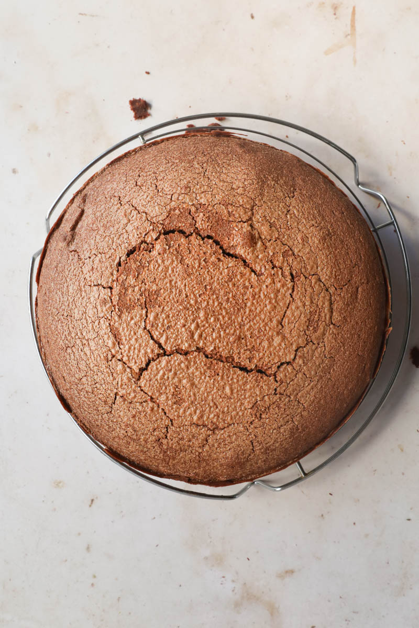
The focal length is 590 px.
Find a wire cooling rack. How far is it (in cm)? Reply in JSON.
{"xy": [380, 232], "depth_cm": 45.6}
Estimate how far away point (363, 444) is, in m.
0.462
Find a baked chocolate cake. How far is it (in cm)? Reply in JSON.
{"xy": [210, 307], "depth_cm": 32.5}
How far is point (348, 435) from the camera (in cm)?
45.9
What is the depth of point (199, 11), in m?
0.479
